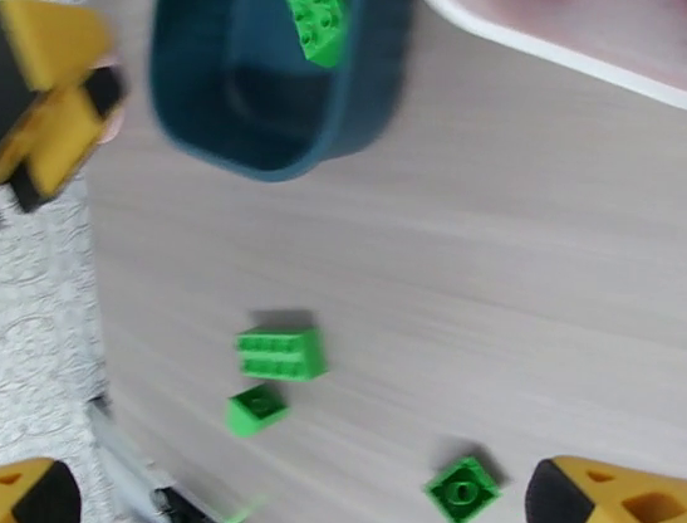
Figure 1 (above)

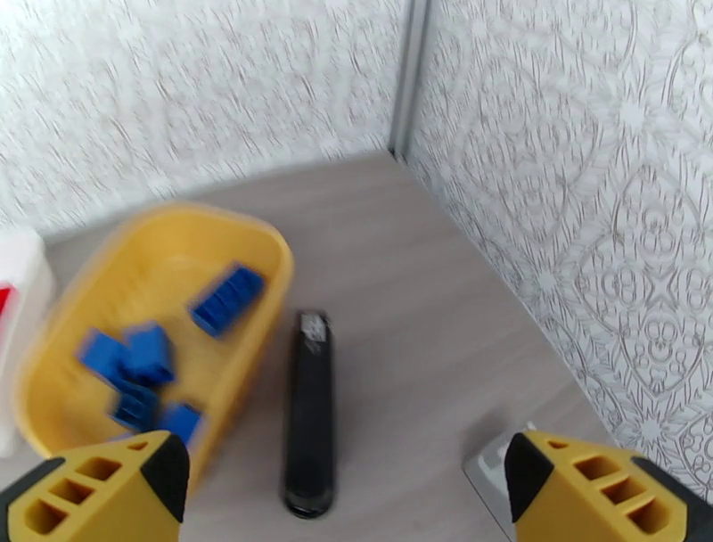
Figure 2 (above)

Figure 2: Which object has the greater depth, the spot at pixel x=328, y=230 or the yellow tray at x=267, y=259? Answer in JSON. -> {"answer": "spot at pixel x=328, y=230"}
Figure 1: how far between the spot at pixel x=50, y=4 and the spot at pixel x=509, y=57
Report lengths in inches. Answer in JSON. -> {"answer_in": 7.7}
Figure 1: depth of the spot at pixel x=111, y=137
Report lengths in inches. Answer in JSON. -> {"answer_in": 18.7}
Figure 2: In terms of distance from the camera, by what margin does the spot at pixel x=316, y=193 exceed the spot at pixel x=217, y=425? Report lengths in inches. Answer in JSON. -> {"answer_in": 10.0}
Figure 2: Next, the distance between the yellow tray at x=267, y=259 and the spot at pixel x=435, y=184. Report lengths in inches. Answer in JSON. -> {"answer_in": 12.6}
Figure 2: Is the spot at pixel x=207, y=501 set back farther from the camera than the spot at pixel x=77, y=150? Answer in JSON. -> {"answer": false}
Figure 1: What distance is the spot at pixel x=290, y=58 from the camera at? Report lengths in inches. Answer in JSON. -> {"answer_in": 12.2}
